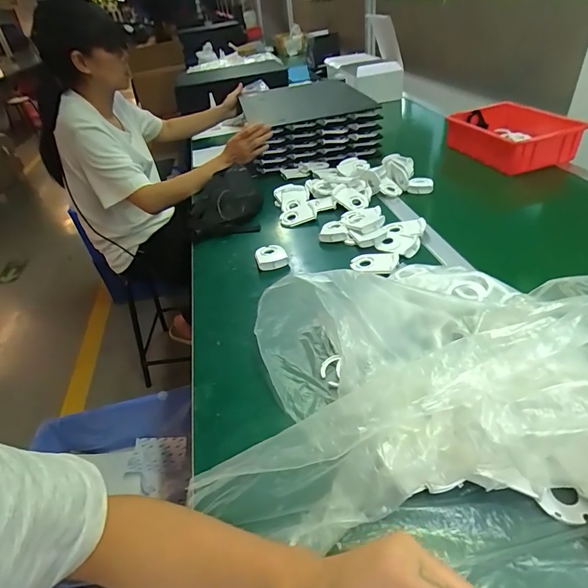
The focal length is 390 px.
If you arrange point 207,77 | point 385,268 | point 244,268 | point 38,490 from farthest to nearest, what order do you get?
point 207,77, point 244,268, point 385,268, point 38,490

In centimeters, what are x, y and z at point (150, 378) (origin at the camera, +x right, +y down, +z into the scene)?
(-63.4, 37.3, 173.2)

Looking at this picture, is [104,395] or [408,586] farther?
[104,395]

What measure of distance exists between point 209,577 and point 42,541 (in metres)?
0.130

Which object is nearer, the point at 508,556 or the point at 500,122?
the point at 508,556

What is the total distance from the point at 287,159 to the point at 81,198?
2.002 ft

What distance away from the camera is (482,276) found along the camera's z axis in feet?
1.882

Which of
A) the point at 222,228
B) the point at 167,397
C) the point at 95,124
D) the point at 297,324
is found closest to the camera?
the point at 297,324

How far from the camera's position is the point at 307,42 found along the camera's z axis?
97.42 inches

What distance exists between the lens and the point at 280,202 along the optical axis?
97.4 centimetres

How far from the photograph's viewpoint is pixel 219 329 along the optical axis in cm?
60.9

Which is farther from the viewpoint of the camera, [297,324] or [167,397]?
[167,397]

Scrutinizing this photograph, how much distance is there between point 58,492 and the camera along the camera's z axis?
1.035 ft

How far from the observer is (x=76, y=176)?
42.02 inches

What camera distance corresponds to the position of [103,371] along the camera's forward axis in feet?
6.787

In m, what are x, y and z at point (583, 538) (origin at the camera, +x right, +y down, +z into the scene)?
(0.258, 0.218, 0.349)

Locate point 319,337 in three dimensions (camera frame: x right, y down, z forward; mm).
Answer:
(38, 65, 581)

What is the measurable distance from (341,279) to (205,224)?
18.79 inches

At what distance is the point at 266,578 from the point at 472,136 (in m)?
1.183

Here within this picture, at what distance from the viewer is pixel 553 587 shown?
322mm

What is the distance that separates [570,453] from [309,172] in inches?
37.60

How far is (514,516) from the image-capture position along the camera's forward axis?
1.211ft

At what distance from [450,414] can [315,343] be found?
0.783 ft
